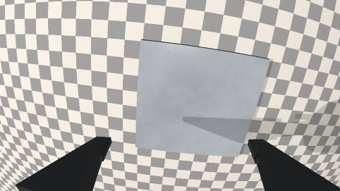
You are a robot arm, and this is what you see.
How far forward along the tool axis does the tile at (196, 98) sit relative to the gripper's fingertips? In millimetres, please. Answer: around 45 millimetres
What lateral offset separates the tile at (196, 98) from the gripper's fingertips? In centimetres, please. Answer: 1.3 centimetres right
